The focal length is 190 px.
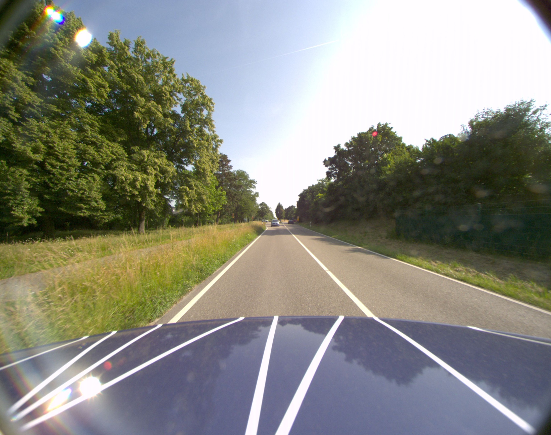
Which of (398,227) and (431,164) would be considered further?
(431,164)

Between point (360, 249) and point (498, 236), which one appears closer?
point (498, 236)

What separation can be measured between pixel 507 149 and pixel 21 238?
1512 inches

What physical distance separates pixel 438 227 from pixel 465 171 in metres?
6.32

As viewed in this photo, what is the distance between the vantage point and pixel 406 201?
50.7ft

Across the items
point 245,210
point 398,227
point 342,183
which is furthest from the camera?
point 245,210

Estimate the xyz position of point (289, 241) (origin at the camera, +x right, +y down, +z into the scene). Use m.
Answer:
(0.91, 1.54, 13.72)

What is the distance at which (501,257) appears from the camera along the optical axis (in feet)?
21.2

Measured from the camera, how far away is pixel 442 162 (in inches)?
548

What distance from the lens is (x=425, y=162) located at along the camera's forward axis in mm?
14166

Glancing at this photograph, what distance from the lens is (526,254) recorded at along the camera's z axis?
19.1ft

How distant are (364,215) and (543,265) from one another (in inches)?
644

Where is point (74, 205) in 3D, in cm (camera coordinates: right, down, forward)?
(-1325, -94, 1267)

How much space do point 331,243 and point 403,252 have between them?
4.44 meters

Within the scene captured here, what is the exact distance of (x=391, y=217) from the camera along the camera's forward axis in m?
17.6

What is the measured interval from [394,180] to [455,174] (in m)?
4.60

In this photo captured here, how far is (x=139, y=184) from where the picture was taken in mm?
15071

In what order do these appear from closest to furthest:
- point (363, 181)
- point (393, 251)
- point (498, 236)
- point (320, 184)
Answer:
point (498, 236)
point (393, 251)
point (363, 181)
point (320, 184)

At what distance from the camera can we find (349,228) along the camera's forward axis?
76.6ft

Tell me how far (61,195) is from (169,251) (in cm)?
1274

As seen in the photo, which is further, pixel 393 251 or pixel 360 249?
pixel 360 249

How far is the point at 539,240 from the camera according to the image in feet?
18.2

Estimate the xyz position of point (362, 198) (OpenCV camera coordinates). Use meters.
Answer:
(9.53, -2.37, 21.40)
